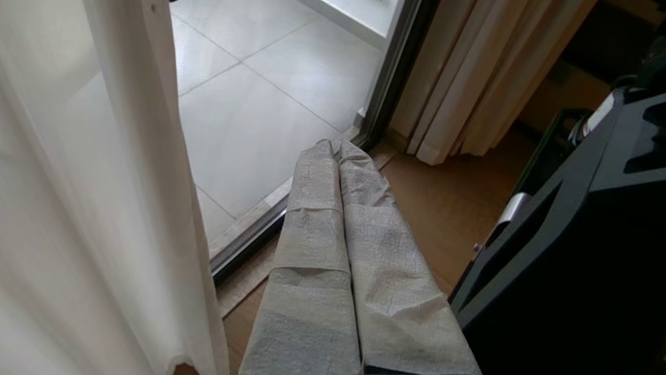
Input: How far does pixel x=571, y=190 lie from the point of view of this shot? Answer in centimetres.
Output: 26.6
Input: How far would I have to move to get from pixel x=647, y=28 to pixel x=636, y=162 in a straight line? Answer in centimetres.
Output: 148.4
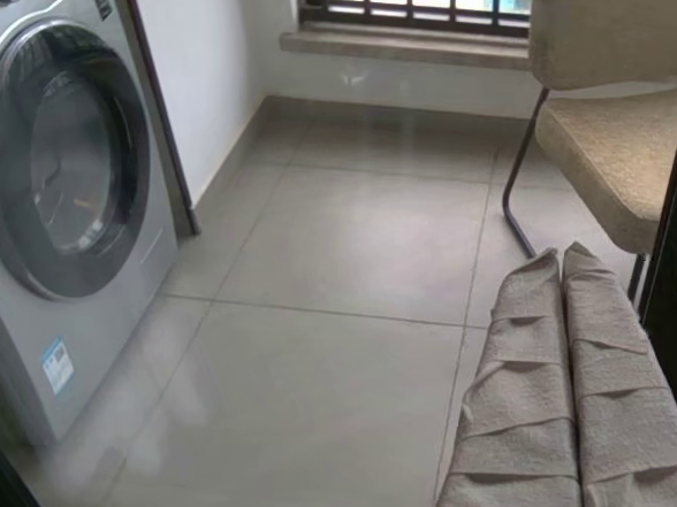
Input: How far does pixel x=331, y=493 lie from the point of view of this shot? Answer in centimetres.
Output: 135.0
Input: How far would I have to move to get from pixel x=151, y=409 to pixel x=409, y=428 in a straight line? Answer in centimetres.
Output: 52.1
